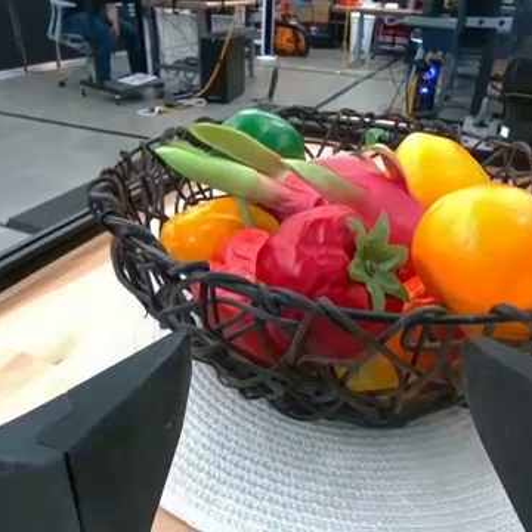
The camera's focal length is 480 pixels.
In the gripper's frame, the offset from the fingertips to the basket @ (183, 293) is 54 millimetres left, 25 millimetres down and 96 millimetres forward.
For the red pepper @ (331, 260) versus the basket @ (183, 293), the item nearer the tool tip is the red pepper.
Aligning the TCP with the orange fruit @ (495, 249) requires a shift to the right.
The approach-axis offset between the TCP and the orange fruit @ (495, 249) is 90 millimetres.
